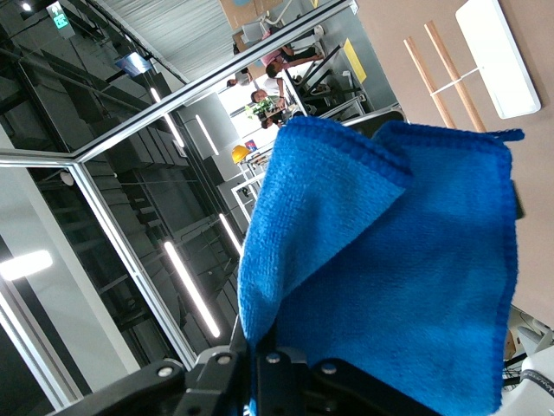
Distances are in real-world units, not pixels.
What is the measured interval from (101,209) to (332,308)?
1474 mm

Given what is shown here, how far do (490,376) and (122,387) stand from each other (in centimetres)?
16.0

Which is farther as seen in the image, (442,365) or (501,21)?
(501,21)

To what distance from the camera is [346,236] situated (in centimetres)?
14.6

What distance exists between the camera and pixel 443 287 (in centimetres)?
16.1

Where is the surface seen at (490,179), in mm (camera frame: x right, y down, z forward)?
(98, -14, 154)

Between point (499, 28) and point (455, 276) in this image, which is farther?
point (499, 28)

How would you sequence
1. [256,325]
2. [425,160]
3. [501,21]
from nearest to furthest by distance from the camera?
[256,325] → [425,160] → [501,21]

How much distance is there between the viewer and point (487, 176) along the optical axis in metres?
0.154

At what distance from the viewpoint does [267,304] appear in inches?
5.22

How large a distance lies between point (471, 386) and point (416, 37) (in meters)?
0.885

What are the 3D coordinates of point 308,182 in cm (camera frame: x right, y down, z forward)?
(1.2, -1.1, 13.5)

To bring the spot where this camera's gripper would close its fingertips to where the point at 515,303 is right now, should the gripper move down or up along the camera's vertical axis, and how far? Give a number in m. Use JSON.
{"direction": "down", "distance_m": 0.220}

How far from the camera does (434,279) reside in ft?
0.525

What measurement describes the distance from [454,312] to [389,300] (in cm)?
3.3

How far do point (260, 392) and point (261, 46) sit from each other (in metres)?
1.108

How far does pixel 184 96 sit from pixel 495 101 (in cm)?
85.6

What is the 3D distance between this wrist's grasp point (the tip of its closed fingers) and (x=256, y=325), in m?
0.035

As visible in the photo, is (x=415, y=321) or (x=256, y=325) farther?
(x=415, y=321)

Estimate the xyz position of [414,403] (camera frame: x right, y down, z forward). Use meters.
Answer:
(0.037, 0.054, 0.092)

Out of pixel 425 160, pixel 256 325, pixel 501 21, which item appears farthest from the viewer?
pixel 501 21

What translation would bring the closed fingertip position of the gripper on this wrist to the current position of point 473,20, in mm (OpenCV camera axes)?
(379, -419, 466)

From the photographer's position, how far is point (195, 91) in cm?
107.4

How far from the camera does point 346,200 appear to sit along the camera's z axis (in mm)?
140

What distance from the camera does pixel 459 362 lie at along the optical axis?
6.20 inches

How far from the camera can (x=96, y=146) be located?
1152 millimetres

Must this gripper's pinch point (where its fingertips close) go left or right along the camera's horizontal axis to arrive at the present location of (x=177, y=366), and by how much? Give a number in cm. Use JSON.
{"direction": "left", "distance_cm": 2.4}
